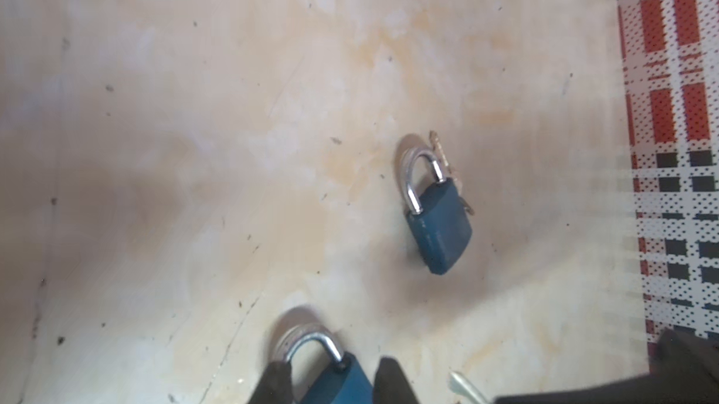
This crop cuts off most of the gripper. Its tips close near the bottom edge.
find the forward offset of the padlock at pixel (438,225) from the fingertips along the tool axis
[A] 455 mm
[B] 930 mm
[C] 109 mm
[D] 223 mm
C
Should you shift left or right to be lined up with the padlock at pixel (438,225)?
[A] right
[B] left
A
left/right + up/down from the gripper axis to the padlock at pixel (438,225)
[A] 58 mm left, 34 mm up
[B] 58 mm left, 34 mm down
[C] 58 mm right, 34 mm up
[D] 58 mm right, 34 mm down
D
